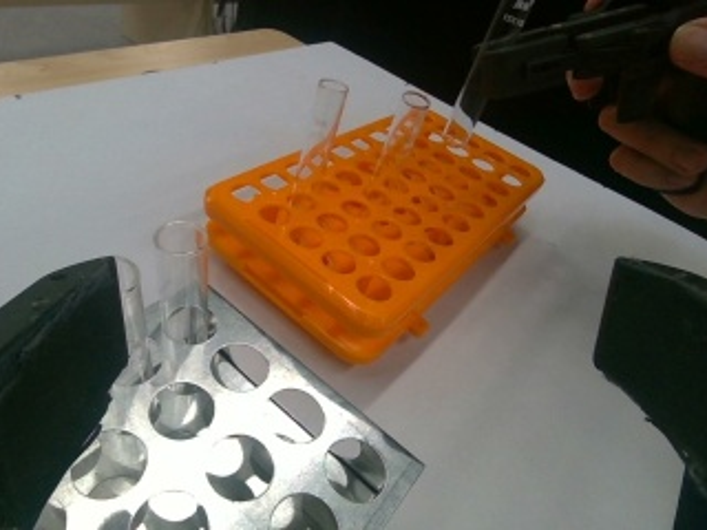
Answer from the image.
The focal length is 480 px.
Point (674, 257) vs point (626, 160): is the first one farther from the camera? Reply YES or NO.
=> YES
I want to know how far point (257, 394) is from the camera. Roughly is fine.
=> Point (257, 394) has a depth from the camera of 0.15 m.
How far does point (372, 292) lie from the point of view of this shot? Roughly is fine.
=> Along the camera's viewing axis, point (372, 292) is 0.25 m out.
